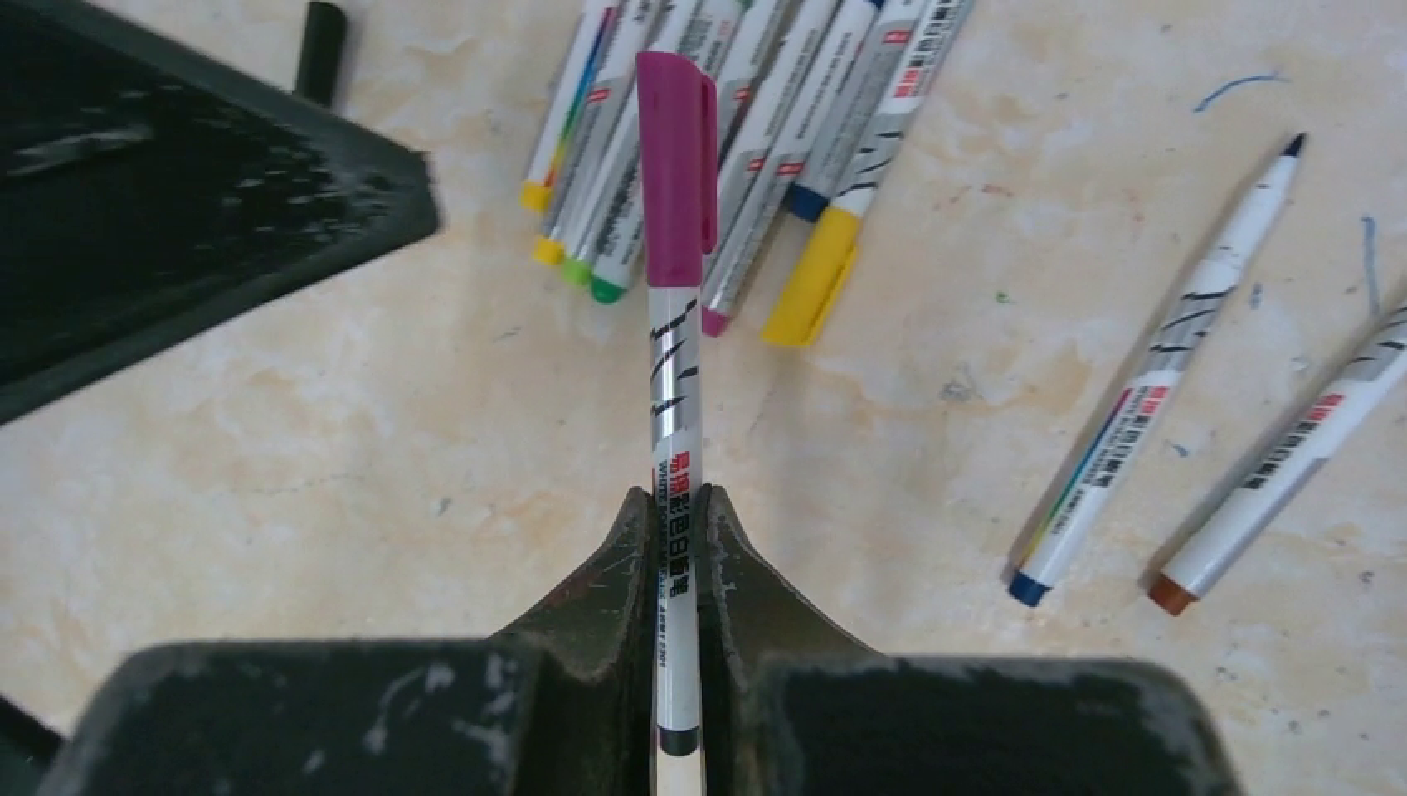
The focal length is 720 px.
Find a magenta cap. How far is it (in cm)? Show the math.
Location: (676, 87)
Opposite edges: (675, 56), (684, 286)
Span in pixels = sqrt((684 - 675)^2 + (286 - 56)^2) = 230 px
True span ≈ 4.1 cm
Depth = focal length * true span / span in pixels = 720 * 4.1 / 230 = 12.8 cm
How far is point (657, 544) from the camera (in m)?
0.116
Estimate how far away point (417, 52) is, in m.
0.236
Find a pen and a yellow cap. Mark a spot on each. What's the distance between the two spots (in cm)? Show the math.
Pen: at (1145, 393), depth ≈ 18.3 cm
Yellow cap: at (793, 324), depth ≈ 20.3 cm
Offset in the image plane ≈ 9.1 cm
Depth offset = 20.3 - 18.3 = 2.0 cm
Total distance = sqrt(offset in the image plane^2 + depth offset^2) = sqrt(9.1^2 + 2.0^2) = 9.3 cm
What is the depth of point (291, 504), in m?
0.260
